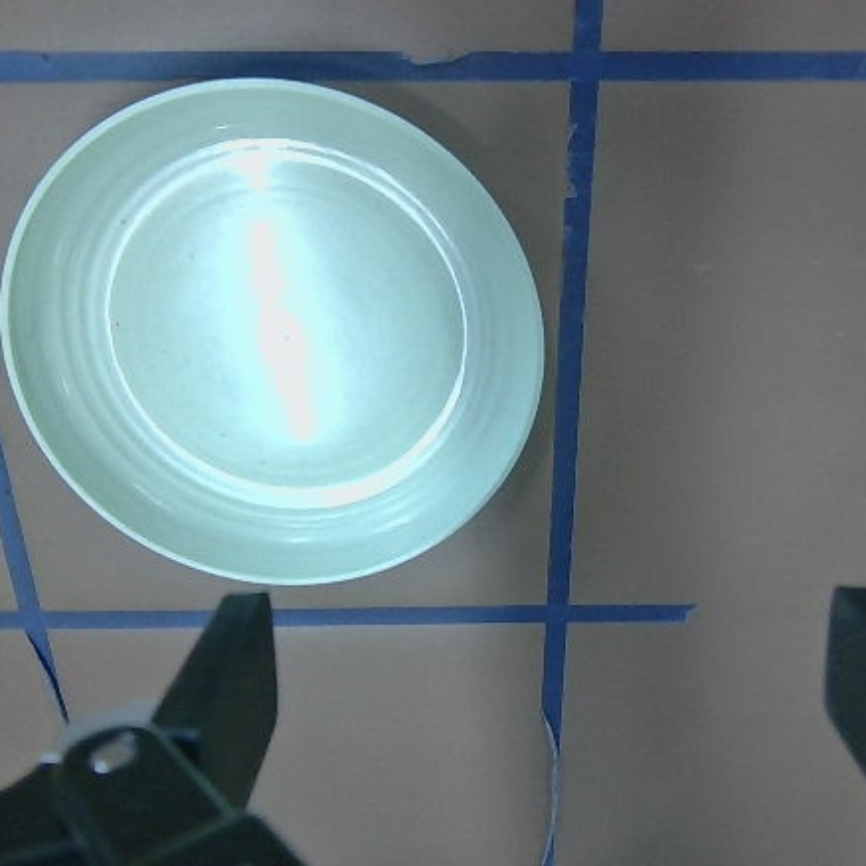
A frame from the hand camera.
### Suppose the fingers open to 40 centimeters. Is the plate at (x=271, y=313) too wide to slip between them? Yes or no?
no

### Horizontal centring check: should the plate at (x=271, y=313) move left or right, with the camera held still?
right

